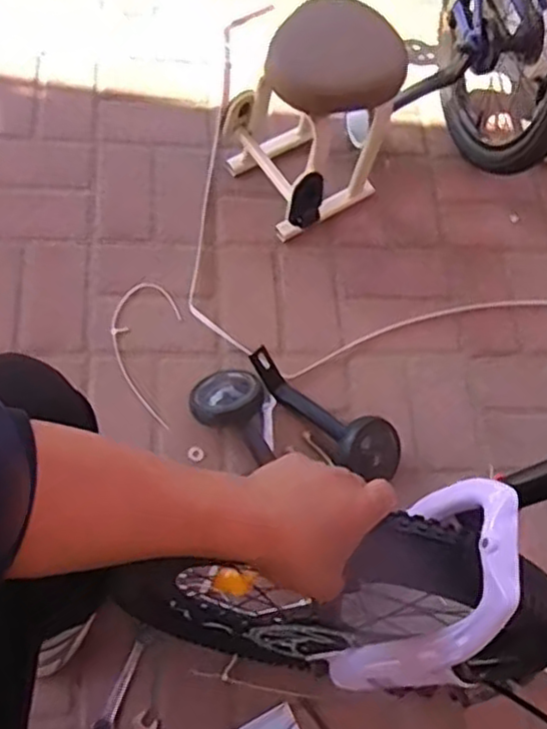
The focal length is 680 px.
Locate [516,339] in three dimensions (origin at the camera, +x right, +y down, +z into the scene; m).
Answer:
(0.402, -0.039, 1.141)

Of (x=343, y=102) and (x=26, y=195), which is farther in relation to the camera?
(x=26, y=195)

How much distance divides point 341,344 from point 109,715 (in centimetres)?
63.0

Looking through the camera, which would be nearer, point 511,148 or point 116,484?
point 116,484

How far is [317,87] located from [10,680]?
80.9cm

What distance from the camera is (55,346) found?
3.399 ft

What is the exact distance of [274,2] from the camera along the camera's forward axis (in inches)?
54.72

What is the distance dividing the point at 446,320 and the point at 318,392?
0.26 meters

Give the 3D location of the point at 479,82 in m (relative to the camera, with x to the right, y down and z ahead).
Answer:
(0.364, -0.497, 1.249)

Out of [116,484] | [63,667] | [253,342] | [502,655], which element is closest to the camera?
[116,484]

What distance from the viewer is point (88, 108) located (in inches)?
48.29

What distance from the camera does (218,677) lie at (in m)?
0.86

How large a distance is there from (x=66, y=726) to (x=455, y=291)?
88.0 cm

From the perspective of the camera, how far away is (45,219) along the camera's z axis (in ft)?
3.71

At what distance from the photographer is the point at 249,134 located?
45.16 inches

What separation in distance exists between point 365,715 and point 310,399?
17.79 inches

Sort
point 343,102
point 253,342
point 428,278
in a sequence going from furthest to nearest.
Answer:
point 428,278 → point 253,342 → point 343,102

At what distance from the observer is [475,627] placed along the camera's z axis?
1.566 feet

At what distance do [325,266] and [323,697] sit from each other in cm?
66.7

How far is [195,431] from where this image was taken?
3.230 feet

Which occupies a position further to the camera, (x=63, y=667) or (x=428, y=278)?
(x=428, y=278)

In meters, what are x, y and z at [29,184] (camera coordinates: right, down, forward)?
(-0.416, -0.305, 1.173)

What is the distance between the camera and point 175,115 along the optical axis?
4.135 ft
